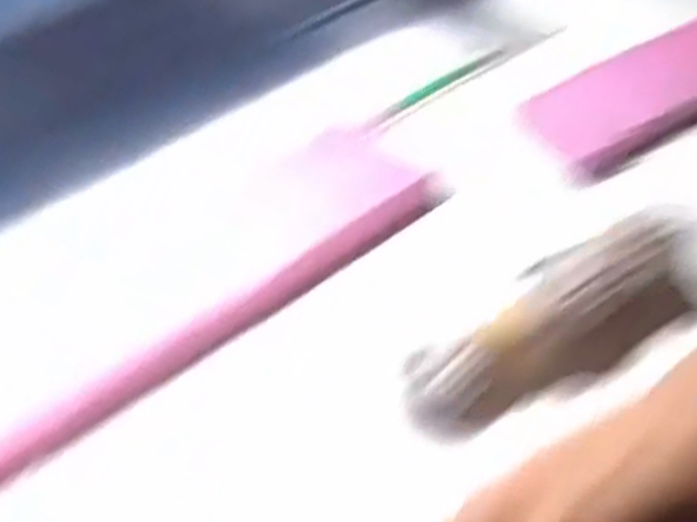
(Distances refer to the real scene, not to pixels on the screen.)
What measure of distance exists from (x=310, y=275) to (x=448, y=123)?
18.1cm

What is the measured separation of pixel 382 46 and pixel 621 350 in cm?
29.8

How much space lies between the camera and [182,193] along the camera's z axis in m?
0.64

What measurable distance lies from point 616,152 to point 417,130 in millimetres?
127

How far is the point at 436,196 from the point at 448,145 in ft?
0.27

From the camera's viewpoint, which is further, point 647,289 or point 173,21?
point 173,21

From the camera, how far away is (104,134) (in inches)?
30.99

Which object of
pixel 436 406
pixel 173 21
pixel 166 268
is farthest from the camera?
pixel 173 21

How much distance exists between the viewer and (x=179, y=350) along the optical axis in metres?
0.49

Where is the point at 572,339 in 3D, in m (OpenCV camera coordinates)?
(0.104, 0.036, 0.485)

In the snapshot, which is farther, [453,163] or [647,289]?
[453,163]

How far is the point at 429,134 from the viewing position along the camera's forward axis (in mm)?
657

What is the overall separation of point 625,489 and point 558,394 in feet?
0.53

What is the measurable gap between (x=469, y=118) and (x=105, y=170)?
0.28m

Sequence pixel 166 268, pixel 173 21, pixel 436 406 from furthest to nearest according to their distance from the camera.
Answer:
pixel 173 21
pixel 166 268
pixel 436 406

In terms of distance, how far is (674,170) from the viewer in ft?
2.31

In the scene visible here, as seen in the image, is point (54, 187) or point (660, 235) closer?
point (660, 235)

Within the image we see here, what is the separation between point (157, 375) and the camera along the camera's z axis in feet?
1.59

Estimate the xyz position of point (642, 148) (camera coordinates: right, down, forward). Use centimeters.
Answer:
(17.2, -6.6, 61.2)

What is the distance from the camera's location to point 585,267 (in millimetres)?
486

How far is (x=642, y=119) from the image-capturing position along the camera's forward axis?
1.988 ft

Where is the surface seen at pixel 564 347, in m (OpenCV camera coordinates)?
(0.100, 0.040, 0.486)

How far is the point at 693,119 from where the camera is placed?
62.5 cm
